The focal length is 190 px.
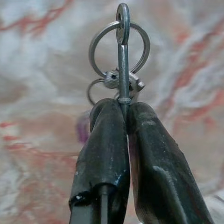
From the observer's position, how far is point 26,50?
20.7 cm

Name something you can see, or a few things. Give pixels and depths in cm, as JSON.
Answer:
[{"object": "keys", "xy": [122, 60], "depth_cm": 9.5}]

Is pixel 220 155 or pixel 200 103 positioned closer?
pixel 200 103

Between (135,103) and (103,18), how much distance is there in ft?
0.528

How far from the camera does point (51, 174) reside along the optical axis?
0.322 metres

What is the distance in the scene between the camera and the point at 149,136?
2.56 inches

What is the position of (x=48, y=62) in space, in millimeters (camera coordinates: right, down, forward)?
(-76, -59, 222)

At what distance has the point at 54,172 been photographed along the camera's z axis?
1.052 ft

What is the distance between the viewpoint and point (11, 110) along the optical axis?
241mm

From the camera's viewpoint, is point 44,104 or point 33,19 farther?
point 44,104

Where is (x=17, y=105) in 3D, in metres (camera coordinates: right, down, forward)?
(-0.122, -0.009, 0.239)

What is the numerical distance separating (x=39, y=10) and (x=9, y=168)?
0.766 feet

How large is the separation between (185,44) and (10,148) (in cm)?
29.2

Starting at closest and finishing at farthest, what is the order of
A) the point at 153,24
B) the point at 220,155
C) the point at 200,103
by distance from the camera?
1. the point at 153,24
2. the point at 200,103
3. the point at 220,155

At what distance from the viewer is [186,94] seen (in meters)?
0.314

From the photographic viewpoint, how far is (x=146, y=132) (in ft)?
0.220

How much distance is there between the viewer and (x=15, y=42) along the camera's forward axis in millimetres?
200

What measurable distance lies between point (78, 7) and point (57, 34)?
37 millimetres
